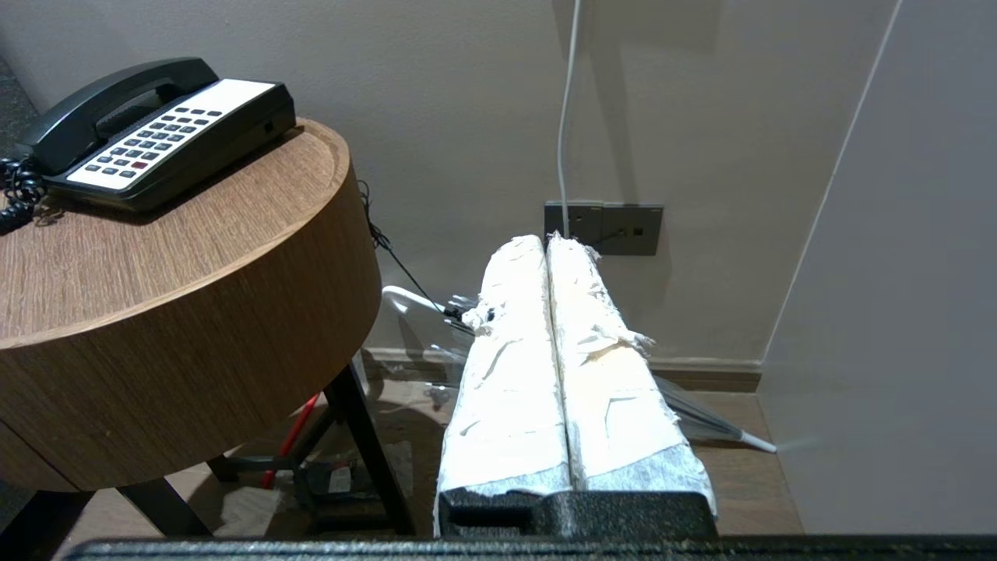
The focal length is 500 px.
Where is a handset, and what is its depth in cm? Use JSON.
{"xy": [60, 139], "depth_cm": 43.5}
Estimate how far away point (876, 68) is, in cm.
57.2
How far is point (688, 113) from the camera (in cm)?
63.6
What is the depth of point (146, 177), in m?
0.42
